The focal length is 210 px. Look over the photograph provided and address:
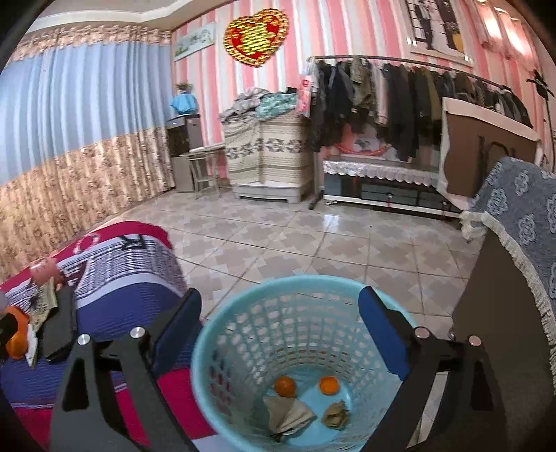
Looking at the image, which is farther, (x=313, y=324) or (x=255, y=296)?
(x=313, y=324)

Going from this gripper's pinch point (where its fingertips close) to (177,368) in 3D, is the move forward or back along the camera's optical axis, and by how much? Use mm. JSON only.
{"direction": "forward", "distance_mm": 39}

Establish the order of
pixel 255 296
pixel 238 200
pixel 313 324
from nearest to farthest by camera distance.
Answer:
pixel 255 296, pixel 313 324, pixel 238 200

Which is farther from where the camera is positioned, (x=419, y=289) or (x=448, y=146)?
(x=448, y=146)

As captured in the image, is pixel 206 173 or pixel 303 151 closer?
pixel 303 151

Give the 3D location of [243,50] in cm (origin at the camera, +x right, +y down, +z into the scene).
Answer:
(-40.3, -204.8, 181.6)

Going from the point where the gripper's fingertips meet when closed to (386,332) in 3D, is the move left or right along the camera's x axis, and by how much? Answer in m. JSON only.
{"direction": "right", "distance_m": 0.046}

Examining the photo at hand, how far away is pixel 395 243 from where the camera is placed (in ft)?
4.077

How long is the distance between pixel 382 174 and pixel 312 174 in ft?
2.306

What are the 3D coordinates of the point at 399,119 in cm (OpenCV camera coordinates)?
(86.5, -77.8, 121.2)

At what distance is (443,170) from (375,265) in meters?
0.852

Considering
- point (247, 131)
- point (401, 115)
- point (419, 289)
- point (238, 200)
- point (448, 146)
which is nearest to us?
point (419, 289)

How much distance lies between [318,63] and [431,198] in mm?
1448

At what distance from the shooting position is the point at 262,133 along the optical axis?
1736 mm

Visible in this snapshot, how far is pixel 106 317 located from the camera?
206mm

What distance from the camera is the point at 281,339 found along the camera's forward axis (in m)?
0.322

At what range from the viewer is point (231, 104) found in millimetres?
2206

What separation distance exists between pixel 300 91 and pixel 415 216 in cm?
141.4

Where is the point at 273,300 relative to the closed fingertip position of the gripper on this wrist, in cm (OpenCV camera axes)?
(-0.8, 6.5, 16.0)

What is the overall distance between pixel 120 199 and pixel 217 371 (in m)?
2.727

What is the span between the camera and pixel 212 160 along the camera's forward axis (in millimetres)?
2436

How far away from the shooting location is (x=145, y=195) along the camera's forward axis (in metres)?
2.411

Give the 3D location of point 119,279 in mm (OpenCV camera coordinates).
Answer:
(-262, 85, 274)

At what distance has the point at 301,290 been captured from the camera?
11.49 inches

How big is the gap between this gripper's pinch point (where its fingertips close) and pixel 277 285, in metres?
0.163

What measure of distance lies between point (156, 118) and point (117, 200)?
1.191 metres

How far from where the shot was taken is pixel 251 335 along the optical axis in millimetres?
284
